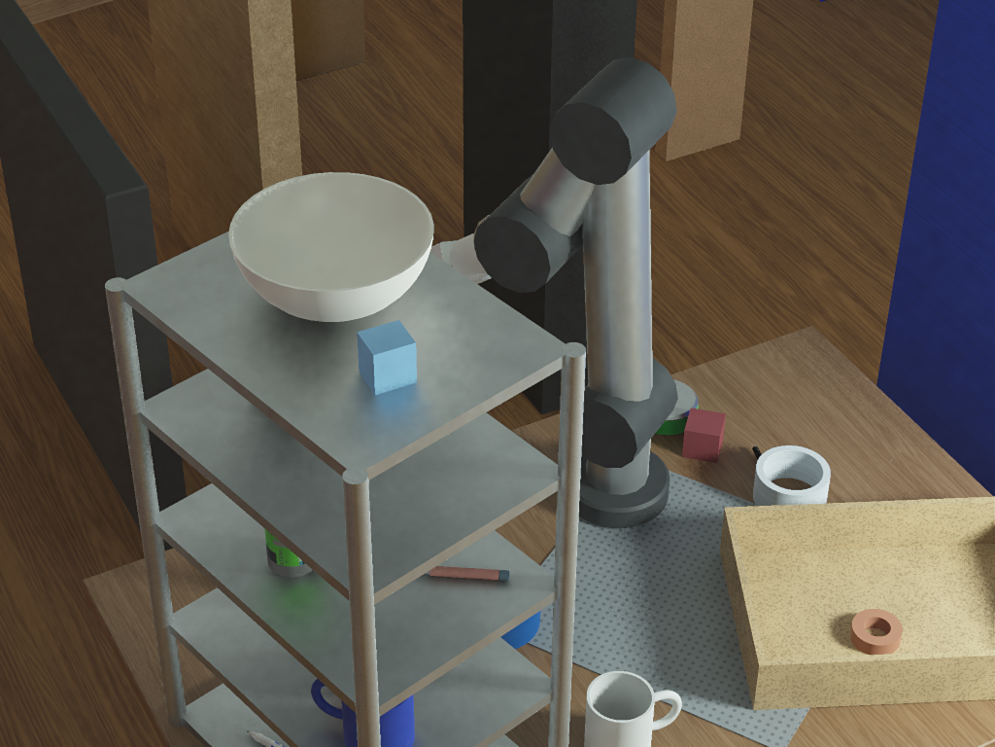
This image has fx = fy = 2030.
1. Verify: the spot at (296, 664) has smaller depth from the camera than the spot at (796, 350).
Yes.
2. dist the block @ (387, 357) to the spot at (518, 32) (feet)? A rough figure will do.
6
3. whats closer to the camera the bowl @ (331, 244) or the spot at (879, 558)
bowl @ (331, 244)
